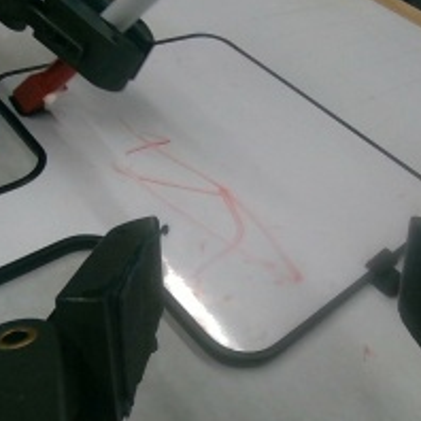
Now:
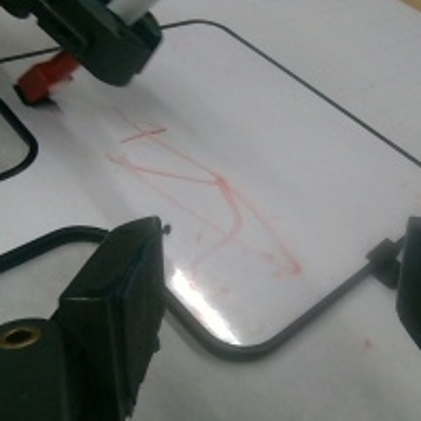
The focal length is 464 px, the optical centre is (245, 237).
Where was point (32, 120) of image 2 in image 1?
[35, 131]
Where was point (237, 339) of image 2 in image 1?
[239, 345]
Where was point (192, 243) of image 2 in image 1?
[196, 252]
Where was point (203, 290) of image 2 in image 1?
[206, 297]
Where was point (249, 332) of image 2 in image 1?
[252, 339]
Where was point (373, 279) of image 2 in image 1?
[372, 288]
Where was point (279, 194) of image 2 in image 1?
[280, 204]
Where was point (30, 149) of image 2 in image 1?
[39, 160]
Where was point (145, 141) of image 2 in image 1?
[150, 152]
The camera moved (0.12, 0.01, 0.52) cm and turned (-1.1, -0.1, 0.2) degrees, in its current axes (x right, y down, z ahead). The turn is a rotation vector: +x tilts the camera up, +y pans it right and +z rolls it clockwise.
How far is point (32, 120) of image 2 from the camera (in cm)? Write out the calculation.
Same point in image 1: (35, 131)
Lens distortion: small
With the camera's turn undone = (35, 131) rotated by (1.1, 0.1, -0.2) degrees = (35, 122)
Parallax in x = 35 - 32 = 3 px, too small to triangulate
Estimated depth ≈ 21.2 cm
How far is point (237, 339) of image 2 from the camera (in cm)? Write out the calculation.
Same point in image 1: (239, 345)
Lens distortion: small
With the camera's turn undone = (239, 345) rotated by (1.1, 0.1, -0.2) degrees = (240, 336)
Parallax in x = 240 - 237 = 3 px, too small to triangulate
Estimated depth ≈ 15.7 cm
